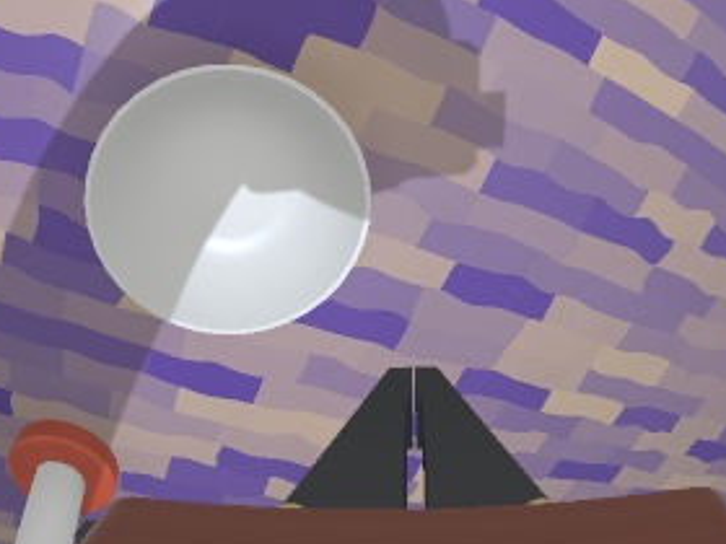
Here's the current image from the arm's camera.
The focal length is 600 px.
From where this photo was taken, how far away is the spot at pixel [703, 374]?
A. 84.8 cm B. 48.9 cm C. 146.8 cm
B. 48.9 cm

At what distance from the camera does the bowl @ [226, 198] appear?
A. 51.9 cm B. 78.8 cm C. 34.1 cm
C. 34.1 cm

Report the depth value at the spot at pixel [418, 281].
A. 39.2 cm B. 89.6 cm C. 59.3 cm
A. 39.2 cm

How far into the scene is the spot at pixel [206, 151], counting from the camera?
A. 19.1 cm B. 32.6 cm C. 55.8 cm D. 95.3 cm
B. 32.6 cm

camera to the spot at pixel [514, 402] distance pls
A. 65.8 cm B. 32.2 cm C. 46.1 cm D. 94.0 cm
C. 46.1 cm

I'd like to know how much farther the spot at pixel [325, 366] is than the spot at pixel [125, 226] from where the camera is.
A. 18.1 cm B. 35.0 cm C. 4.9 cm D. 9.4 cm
D. 9.4 cm

